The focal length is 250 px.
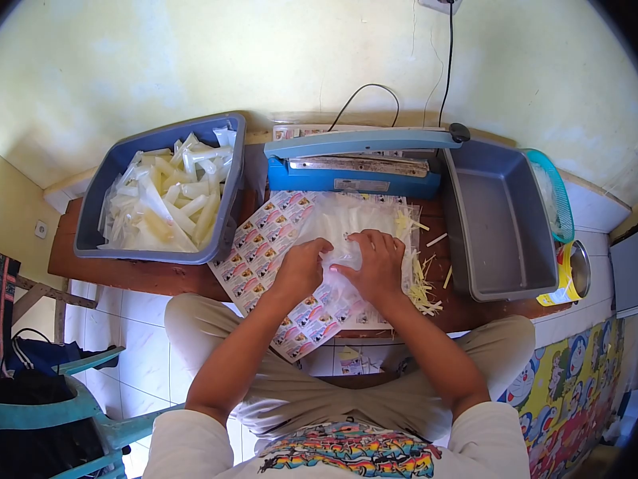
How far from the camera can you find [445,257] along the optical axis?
1.700 feet

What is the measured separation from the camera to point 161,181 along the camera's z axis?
499 millimetres

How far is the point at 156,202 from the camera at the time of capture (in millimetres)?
447

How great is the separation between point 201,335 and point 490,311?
63.1cm

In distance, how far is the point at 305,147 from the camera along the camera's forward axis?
47.5cm

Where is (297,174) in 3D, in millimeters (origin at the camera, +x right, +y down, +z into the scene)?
(-46, -141, 521)

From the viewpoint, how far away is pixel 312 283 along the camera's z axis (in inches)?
16.15

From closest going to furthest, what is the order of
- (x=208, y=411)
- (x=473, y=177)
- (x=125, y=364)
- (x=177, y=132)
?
(x=208, y=411) → (x=177, y=132) → (x=473, y=177) → (x=125, y=364)

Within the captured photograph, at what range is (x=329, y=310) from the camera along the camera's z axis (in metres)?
0.477

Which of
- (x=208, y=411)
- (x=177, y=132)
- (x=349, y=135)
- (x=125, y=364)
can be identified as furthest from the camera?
(x=125, y=364)

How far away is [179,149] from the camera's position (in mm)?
515

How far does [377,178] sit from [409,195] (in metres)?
0.094

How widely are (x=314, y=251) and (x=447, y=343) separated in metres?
0.281

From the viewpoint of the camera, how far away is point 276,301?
36.8 cm

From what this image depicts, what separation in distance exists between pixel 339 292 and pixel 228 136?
445 mm

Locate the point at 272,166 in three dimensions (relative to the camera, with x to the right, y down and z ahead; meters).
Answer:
(-0.097, -0.155, 0.500)

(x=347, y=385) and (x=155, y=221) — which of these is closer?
(x=155, y=221)

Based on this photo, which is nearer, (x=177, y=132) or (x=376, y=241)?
(x=376, y=241)

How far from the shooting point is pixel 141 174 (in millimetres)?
519

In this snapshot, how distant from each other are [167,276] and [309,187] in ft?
1.356

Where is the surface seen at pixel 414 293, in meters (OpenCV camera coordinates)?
(0.205, 0.114, 0.487)

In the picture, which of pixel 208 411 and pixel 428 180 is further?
pixel 428 180

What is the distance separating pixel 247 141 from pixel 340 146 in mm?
257
